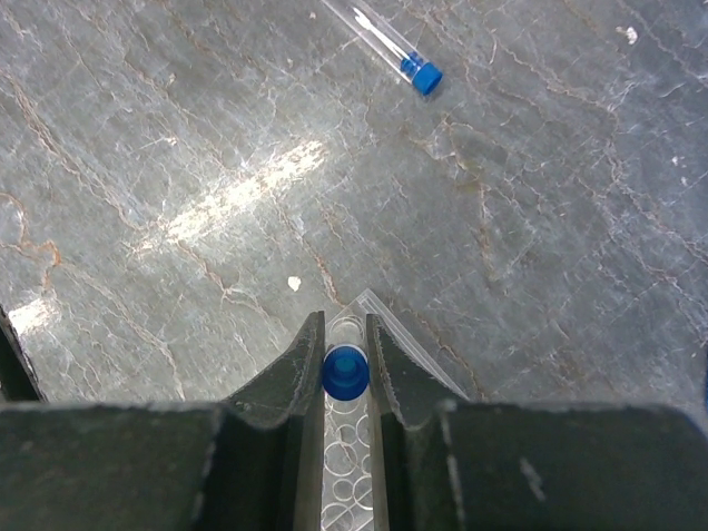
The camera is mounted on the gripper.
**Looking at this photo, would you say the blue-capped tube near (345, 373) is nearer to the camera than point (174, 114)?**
yes

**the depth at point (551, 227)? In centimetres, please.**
approximately 21.1 cm

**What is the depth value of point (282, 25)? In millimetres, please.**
approximately 221 mm

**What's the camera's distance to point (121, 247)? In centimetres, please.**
approximately 22.7 cm

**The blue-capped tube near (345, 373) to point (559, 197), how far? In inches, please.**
approximately 5.9 in

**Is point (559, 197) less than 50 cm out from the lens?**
yes

